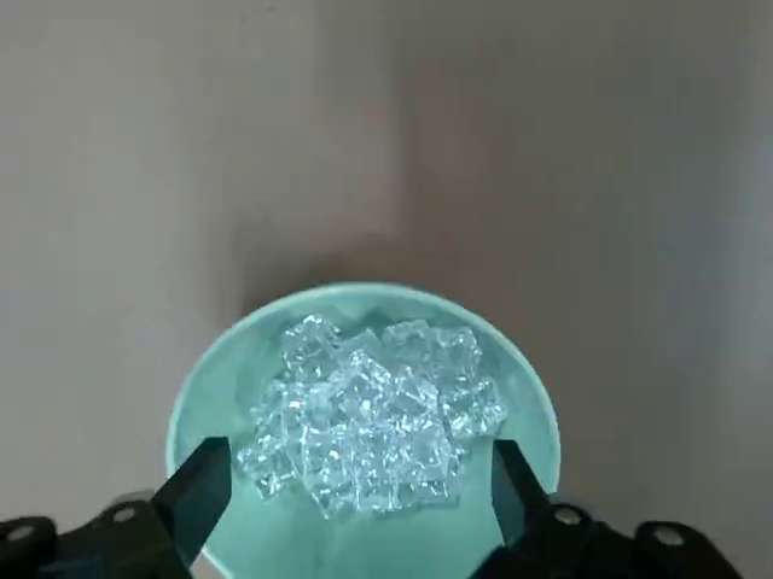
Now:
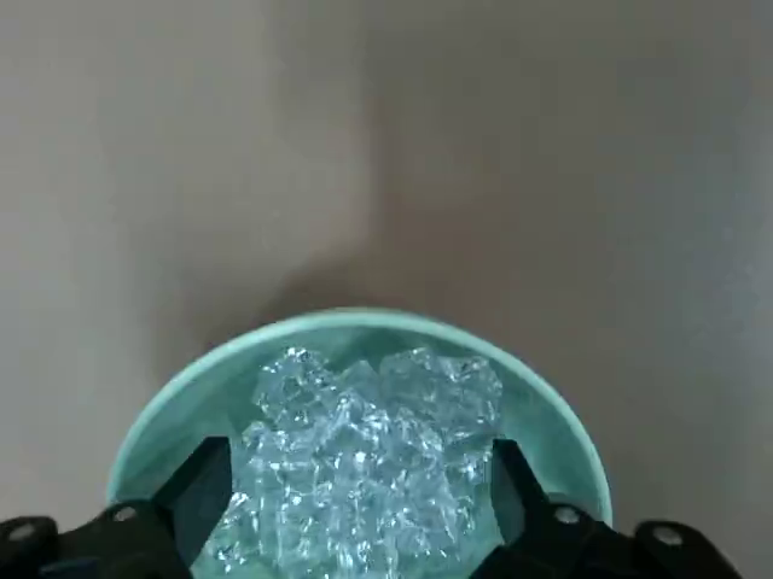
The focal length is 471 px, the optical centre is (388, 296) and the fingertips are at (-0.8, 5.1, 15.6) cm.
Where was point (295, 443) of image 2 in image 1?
[313, 392]
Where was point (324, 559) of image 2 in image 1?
[340, 483]
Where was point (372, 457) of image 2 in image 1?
[377, 404]
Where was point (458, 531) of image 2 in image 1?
[448, 469]
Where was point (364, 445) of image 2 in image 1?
[371, 393]
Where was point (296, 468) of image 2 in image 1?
[315, 411]
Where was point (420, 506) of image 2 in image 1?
[418, 445]
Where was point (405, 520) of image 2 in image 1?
[406, 455]
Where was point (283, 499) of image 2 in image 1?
[304, 436]
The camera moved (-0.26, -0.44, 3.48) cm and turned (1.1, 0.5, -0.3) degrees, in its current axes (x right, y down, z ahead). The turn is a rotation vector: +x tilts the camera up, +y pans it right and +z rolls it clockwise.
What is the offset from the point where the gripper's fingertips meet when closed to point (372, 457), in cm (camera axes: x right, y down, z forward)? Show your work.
Match in image 1: (377, 404)
Lens distortion: small
Corrected for the turn = (377, 404) rotated by (-1.1, -0.5, 0.3) degrees = (372, 414)
Parallax in y = 414 − 457 = -43 px
Pixels from centre = 414 − 296 = 118 px
Depth = (focal length × move down − pixels from centre × move ahead) / parallax = (471 × (-0.44) − 118 × 3.48) / (-43) = (-207.24 − 410.64) / (-43) = -617.88 / (-43) = 14.4 cm
Right of the camera = (x − centre x) × depth / focal length = (372 − 388) × 14.4 / 471 = -0.5 cm
Down from the camera = (y − centre y) × depth / focal length = (457 − 296) × 14.4 / 471 = 4.9 cm
Offset = (right, down, depth) − fingertips = (-0.5, 4.9, 14.4) − (-0.8, 5.1, 15.6) = (0.3, -0.2, -1.2) cm
Between the fingers? yes
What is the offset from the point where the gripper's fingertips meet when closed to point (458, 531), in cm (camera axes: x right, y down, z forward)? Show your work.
Match in image 1: (448, 469)
Lens distortion: small
Corrected for the turn = (448, 469) rotated by (-1.1, -0.5, 0.3) degrees = (443, 479)
Parallax in y = 479 − 531 = -52 px
Pixels from centre = 479 − 296 = 183 px
Depth = (focal length × move down − pixels from centre × move ahead) / parallax = (471 × (-0.44) − 183 × 3.48) / (-52) = (-207.24 − 636.84) / (-52) = -844.08 / (-52) = 16.2 cm
Right of the camera = (x − centre x) × depth / focal length = (458 − 388) × 16.2 / 471 = 2.4 cm
Down from the camera = (y − centre y) × depth / focal length = (531 − 296) × 16.2 / 471 = 8.1 cm
Offset = (right, down, depth) − fingertips = (2.4, 8.1, 16.2) − (-0.8, 5.1, 15.6) = (3.2, 3.0, 0.6) cm
Between the fingers? no
